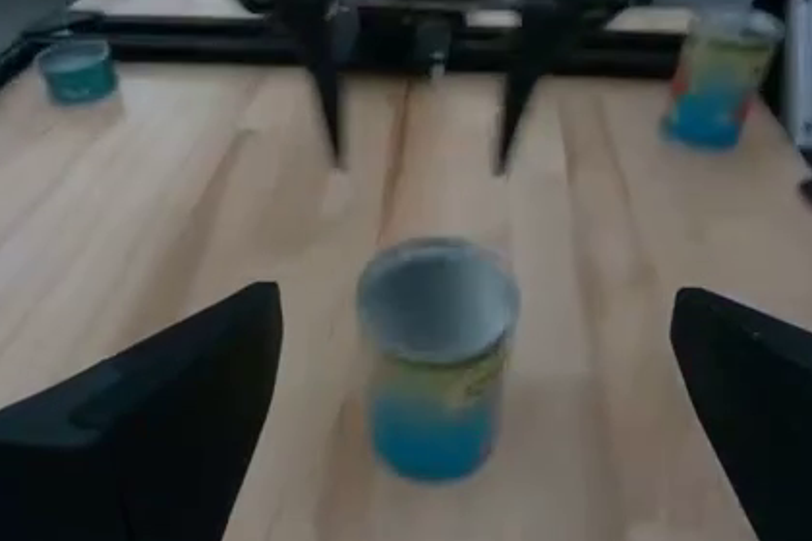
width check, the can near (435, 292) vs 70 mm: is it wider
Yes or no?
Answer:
no
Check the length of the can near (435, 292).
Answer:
approximately 112 mm
